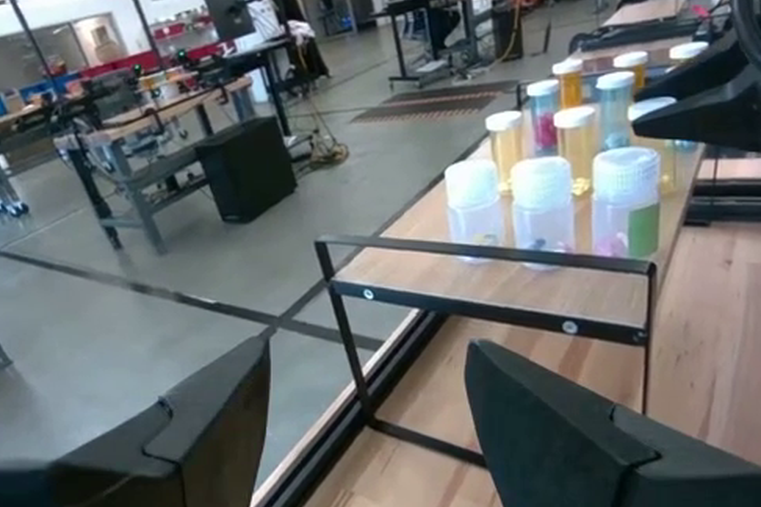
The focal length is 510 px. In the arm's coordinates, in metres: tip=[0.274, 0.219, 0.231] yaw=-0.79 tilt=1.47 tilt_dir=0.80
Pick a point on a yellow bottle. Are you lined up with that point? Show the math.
Yellow bottle: at (573, 119)
Going straight down, the gripper lands: below the picture
Offset right in the picture ≈ 0.154 m
Offset up in the picture ≈ 0.271 m
Picture right, in the arm's axes = (cos(yaw), sin(yaw)) = (cos(-0.79), sin(-0.79)) = (0.704, -0.710)
Picture up, in the arm's axes = (-sin(yaw), cos(yaw)) = (0.710, 0.704)
Move = offset right × picture right + offset up × picture up = 0.154 × (0.704, -0.710) + 0.271 × (0.710, 0.704) = (0.301, 0.081) m
Target = tip + move = (0.274, 0.219) + (0.301, 0.081) = (0.575, 0.300) m
Length of the move = √(0.301² + 0.081²) = 0.312 m
Lined up (within 0.02 m)? 0.312 ≥ 0.02, so no
